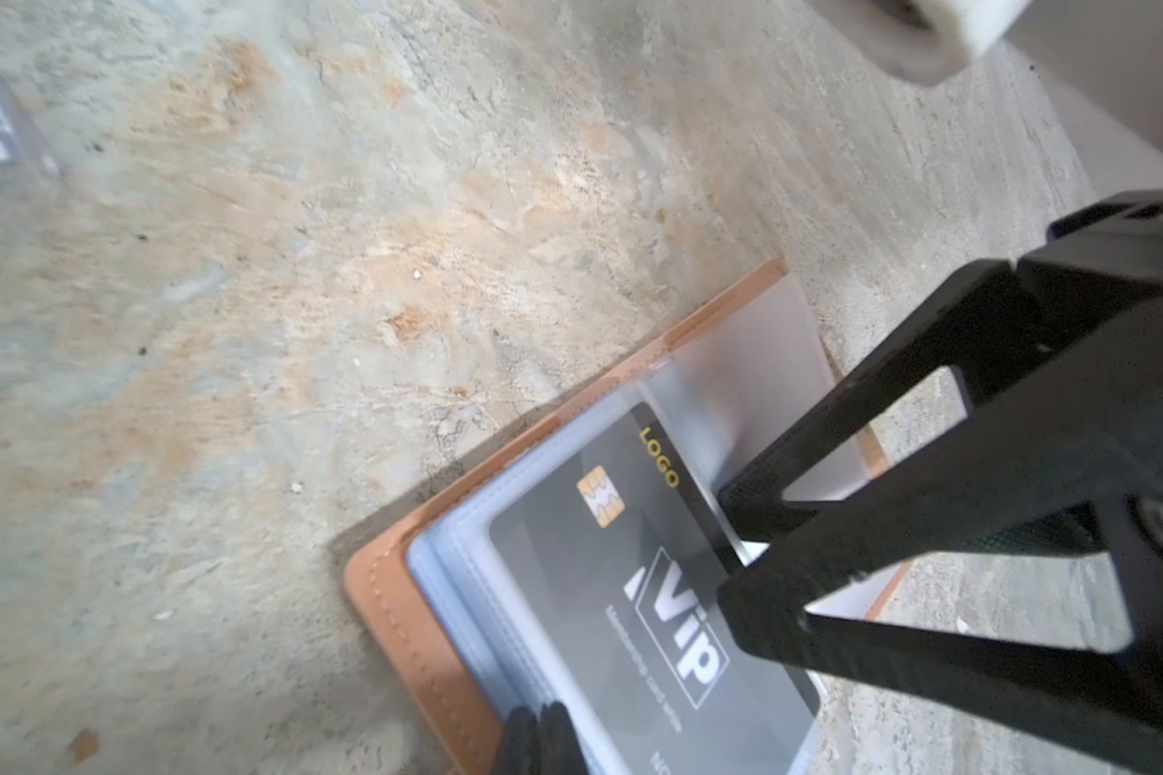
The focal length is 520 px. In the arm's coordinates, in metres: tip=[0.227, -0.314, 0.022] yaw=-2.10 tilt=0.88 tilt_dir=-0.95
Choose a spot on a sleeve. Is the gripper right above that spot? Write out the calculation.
Sleeve: pixel (453, 585)
Going straight down, the gripper lands at: (513, 711)
Offset right in the picture ≈ -0.016 m
Offset up in the picture ≈ 0.022 m
Picture right, in the arm's axes = (cos(yaw), sin(yaw)) = (cos(-2.10), sin(-2.10)) = (-0.505, -0.863)
Picture up, in the arm's axes = (-sin(yaw), cos(yaw)) = (0.863, -0.505)
Move = offset right × picture right + offset up × picture up = -0.016 × (-0.505, -0.863) + 0.022 × (0.863, -0.505) = (0.027, 0.003) m
Goal = tip + move = (0.227, -0.314) + (0.027, 0.003) = (0.254, -0.311) m
Distance to move = √(0.027² + 0.003²) = 0.027 m
Lined up (within 0.02 m)? 0.027 ≥ 0.02, so no
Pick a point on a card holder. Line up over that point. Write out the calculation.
Card holder: pixel (380, 585)
Going straight down, the gripper lands at: (513, 711)
Offset right in the picture ≈ -0.028 m
Offset up in the picture ≈ 0.023 m
Picture right, in the arm's axes = (cos(yaw), sin(yaw)) = (cos(-2.10), sin(-2.10)) = (-0.505, -0.863)
Picture up, in the arm's axes = (-sin(yaw), cos(yaw)) = (0.863, -0.505)
Move = offset right × picture right + offset up × picture up = -0.028 × (-0.505, -0.863) + 0.023 × (0.863, -0.505) = (0.034, 0.013) m
Goal = tip + move = (0.227, -0.314) + (0.034, 0.013) = (0.261, -0.301) m
Distance to move = √(0.034² + 0.013²) = 0.036 m
Lined up before the move (within 0.02 m)? 0.036 ≥ 0.02, so no
